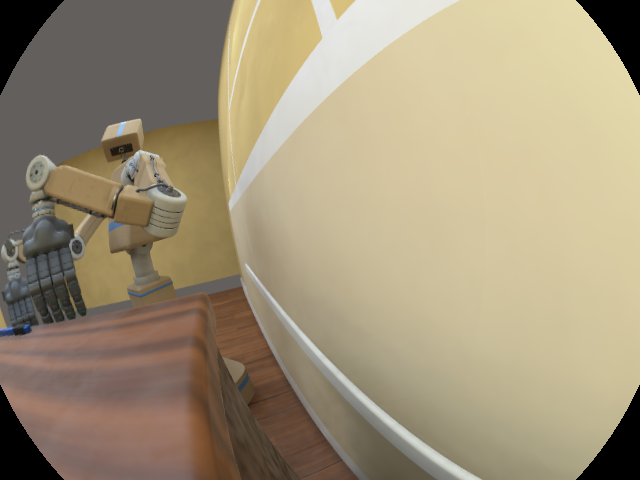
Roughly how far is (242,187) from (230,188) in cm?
94.9

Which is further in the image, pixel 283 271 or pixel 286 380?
pixel 286 380

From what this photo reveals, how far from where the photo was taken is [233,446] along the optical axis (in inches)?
3.89

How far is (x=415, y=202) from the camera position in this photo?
0.436 ft

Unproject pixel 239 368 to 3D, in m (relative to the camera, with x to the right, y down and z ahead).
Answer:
(-0.424, 0.677, 0.917)

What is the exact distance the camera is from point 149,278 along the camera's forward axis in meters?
0.672

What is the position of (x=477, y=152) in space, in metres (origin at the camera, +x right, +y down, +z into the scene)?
(0.084, -0.047, 0.084)

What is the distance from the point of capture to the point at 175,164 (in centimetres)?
299.3

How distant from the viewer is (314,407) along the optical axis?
0.609 m

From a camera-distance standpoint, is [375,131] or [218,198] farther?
[218,198]

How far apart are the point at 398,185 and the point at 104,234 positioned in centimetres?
455.8

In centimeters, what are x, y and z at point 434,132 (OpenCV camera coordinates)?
(7.0, -6.6, 10.4)

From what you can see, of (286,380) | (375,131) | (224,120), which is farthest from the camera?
(224,120)

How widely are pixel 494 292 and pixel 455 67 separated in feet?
0.431

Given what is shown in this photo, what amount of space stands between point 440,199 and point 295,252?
0.290m

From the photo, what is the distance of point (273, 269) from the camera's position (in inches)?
22.75

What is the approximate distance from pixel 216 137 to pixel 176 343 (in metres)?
4.148

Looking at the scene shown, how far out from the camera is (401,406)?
0.583 ft

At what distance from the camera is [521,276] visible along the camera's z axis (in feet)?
0.241

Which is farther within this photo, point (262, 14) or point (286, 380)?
point (286, 380)

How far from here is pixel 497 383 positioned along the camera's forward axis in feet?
0.269

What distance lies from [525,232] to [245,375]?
1189 millimetres

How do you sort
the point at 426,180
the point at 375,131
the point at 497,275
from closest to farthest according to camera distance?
the point at 497,275 < the point at 426,180 < the point at 375,131
